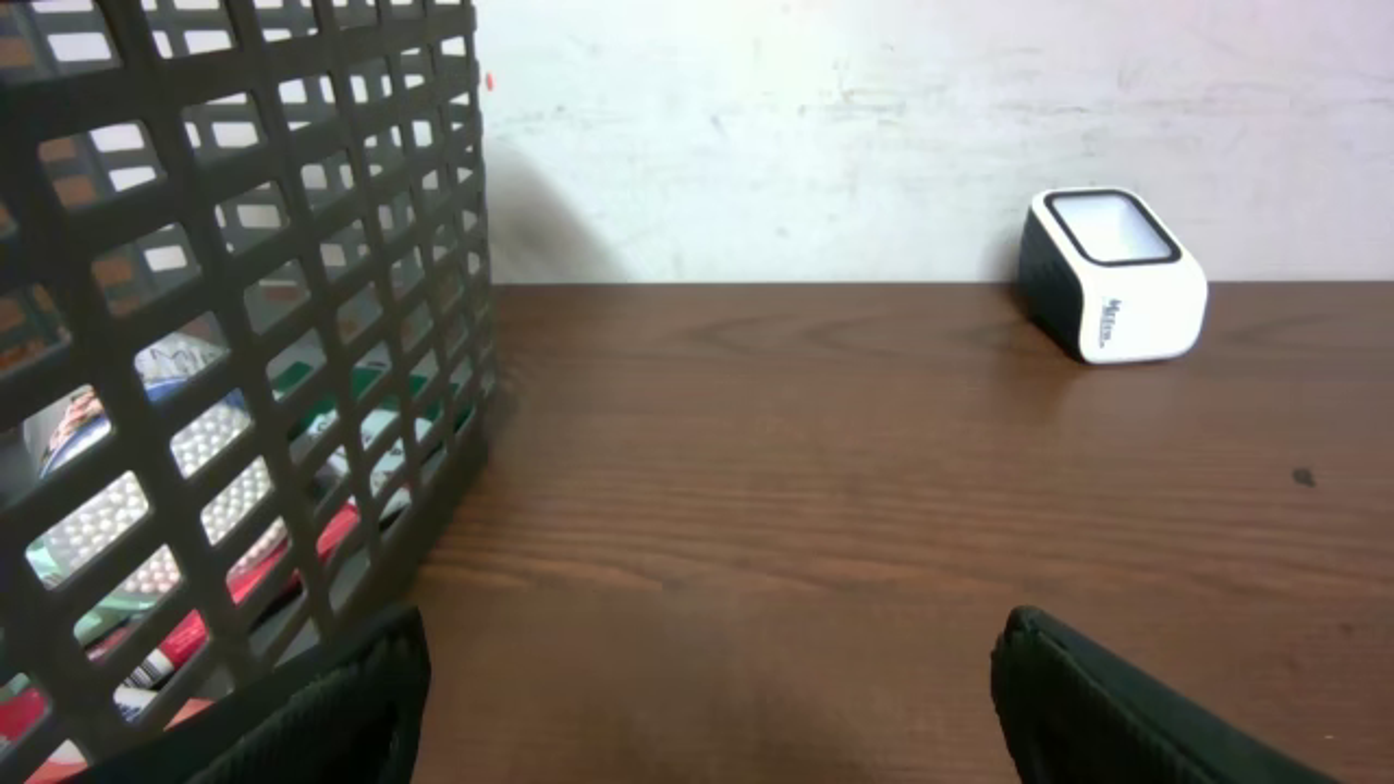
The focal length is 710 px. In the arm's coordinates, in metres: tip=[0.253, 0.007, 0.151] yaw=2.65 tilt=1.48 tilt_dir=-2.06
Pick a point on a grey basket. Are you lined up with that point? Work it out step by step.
Grey basket: at (245, 170)
Spot straight below the gripper: below the picture
Error right in the picture ≈ -0.116 m
Error up in the picture ≈ 0.119 m
Picture right, in the arm's axes = (cos(yaw), sin(yaw)) = (cos(2.65), sin(2.65)) = (-0.882, 0.472)
Picture up, in the arm's axes = (-sin(yaw), cos(yaw)) = (-0.472, -0.882)
Move = error right × picture right + error up × picture up = -0.116 × (-0.882, 0.472) + 0.119 × (-0.472, -0.882) = (0.046, -0.160) m
New position = tip + move = (0.253, 0.007) + (0.046, -0.160) = (0.299, -0.153) m
Distance to move = √(0.046² + (-0.160)²) = 0.166 m
Lined up (within 0.02 m)? 0.166 ≥ 0.02, so no
